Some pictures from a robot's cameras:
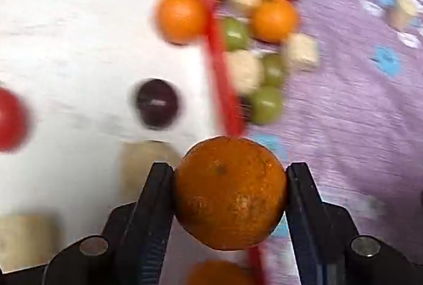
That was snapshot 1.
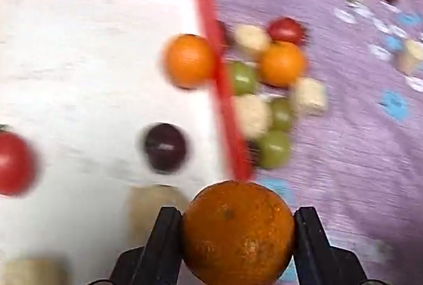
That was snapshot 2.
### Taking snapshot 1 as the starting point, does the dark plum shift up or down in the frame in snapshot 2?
Down.

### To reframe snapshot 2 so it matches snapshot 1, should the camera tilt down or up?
Down.

